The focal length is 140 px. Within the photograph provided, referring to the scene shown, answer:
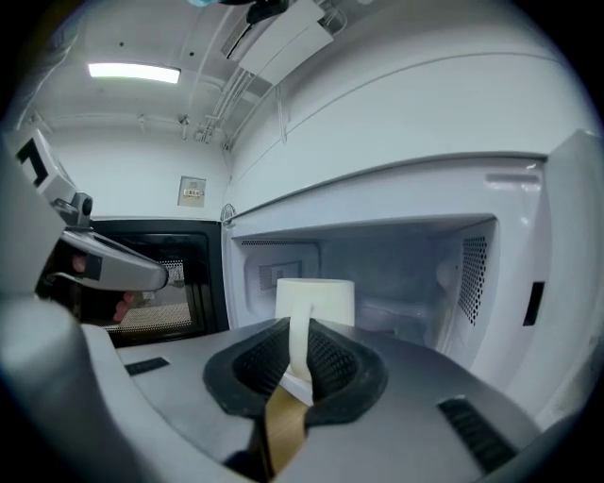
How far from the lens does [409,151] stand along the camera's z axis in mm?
546

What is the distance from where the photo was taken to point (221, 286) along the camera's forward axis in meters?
0.211

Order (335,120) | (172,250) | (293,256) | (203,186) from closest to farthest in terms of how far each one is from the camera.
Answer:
1. (172,250)
2. (293,256)
3. (335,120)
4. (203,186)

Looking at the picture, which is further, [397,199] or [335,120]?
[335,120]

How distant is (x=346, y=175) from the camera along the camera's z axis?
0.084 m

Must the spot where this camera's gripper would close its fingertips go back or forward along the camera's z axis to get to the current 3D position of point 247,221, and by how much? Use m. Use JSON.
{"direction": "forward", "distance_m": 0.071}

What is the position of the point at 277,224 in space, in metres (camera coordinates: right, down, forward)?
(-0.024, -0.019, 0.136)

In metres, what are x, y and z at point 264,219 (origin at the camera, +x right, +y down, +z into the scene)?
(-0.041, -0.026, 0.150)

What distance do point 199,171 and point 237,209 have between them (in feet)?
3.406

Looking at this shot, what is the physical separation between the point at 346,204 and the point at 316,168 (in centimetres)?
103.1

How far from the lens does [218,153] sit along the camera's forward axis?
2.123 metres

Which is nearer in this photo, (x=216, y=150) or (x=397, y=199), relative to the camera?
(x=397, y=199)

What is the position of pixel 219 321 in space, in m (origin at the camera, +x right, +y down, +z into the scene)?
(-0.141, 0.132, 0.205)

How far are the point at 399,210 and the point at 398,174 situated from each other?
21mm

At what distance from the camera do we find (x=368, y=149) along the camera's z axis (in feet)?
2.290

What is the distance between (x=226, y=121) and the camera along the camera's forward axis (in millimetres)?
1679

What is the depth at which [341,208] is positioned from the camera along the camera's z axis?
9.2cm

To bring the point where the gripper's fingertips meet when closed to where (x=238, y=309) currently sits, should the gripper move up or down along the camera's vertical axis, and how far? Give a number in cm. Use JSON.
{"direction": "down", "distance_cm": 6.2}

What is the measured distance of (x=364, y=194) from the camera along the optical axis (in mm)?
81

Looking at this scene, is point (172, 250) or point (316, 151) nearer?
point (172, 250)

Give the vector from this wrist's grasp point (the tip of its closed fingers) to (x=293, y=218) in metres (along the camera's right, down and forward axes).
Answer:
(-0.001, -0.075, 0.015)

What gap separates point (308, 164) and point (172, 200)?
2160mm

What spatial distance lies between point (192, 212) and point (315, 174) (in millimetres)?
2099

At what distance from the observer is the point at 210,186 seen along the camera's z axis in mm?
2109

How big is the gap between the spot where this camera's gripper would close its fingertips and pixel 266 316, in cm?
20.5

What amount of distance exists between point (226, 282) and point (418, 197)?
0.258m

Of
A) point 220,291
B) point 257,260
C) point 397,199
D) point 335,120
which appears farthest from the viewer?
point 335,120
